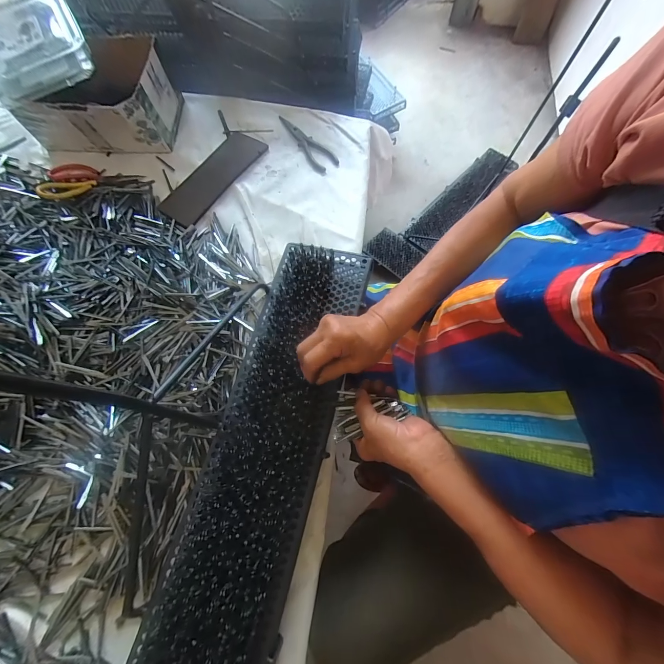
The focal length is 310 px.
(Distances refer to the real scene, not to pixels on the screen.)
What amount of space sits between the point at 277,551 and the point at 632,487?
331 mm

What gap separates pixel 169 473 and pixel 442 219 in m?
1.18

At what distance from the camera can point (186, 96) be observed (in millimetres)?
729

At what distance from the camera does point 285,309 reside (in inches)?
18.00

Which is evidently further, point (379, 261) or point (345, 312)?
point (379, 261)

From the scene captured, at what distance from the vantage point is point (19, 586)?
403 mm

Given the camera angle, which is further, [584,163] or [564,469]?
[584,163]

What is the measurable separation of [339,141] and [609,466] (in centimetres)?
72.8

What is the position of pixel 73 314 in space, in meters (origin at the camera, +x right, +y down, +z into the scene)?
(-0.411, -0.027, 0.489)

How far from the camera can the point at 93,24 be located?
69.8 cm

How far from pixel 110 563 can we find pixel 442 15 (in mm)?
2700

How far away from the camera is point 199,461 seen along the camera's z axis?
445 millimetres

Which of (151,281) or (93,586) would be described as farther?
(151,281)

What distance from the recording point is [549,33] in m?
1.58

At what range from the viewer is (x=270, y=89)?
767mm

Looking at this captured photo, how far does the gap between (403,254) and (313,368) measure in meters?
0.89

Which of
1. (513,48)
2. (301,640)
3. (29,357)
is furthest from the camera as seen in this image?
(513,48)

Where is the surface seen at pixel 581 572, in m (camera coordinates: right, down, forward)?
(0.199, 0.192, 0.246)

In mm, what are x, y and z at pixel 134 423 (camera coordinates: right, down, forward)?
(-291, 135, 454)

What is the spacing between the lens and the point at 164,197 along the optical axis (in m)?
0.63

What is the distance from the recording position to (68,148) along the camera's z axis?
2.212 ft

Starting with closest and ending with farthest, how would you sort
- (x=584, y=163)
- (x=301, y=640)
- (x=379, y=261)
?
(x=584, y=163)
(x=301, y=640)
(x=379, y=261)

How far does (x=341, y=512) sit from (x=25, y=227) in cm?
99.3
